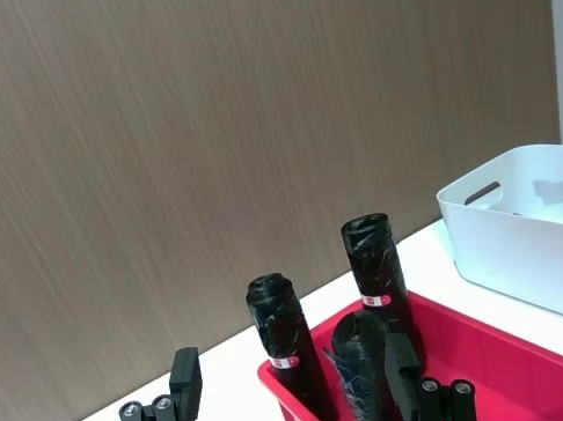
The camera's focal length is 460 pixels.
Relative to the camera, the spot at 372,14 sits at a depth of 62.6 centimetres.
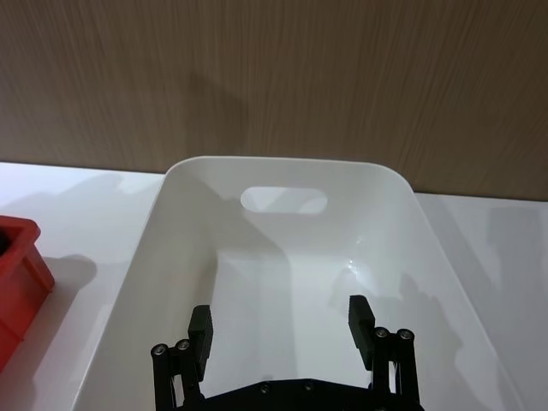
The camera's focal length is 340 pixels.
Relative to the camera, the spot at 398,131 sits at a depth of 39.7 centimetres.
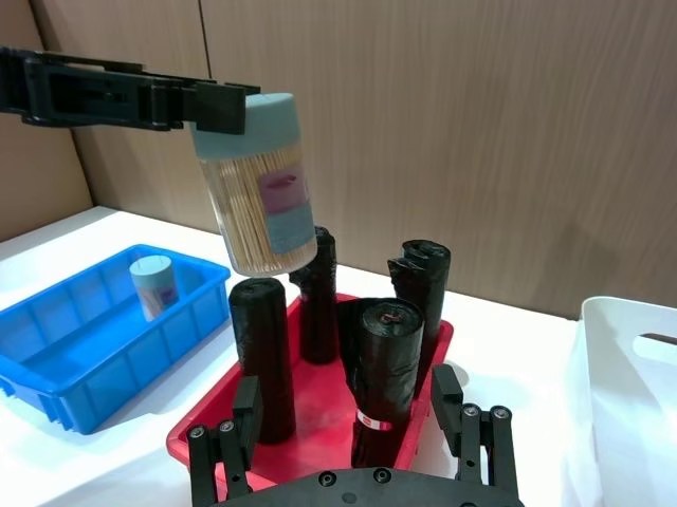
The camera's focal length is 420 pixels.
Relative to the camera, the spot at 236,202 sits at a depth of 18.8 centimetres.
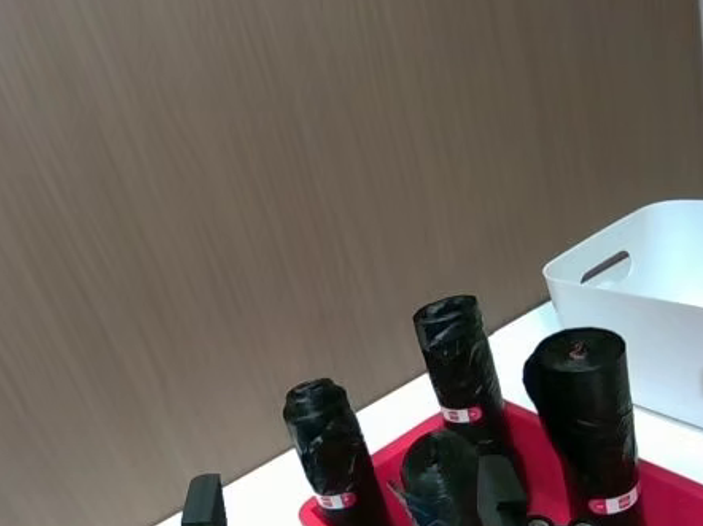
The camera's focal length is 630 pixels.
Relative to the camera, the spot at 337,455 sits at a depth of 37.6 centimetres.
